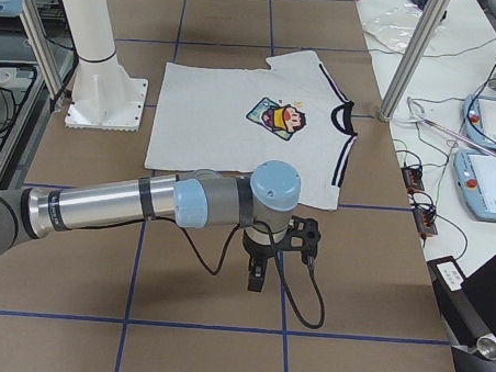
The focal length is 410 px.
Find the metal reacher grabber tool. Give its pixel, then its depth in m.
(416, 111), 1.620 m
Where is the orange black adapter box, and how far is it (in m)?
(412, 176), 1.383 m
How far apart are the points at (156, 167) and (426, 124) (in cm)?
106.3
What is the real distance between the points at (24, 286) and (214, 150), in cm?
70.7
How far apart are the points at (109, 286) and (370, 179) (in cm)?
86.5
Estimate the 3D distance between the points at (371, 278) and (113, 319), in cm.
69.0
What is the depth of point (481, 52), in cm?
185.8
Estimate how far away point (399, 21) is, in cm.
197.7
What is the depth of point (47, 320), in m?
1.022
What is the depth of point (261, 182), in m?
0.595
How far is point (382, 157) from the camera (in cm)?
134.2
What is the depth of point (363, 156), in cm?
134.8
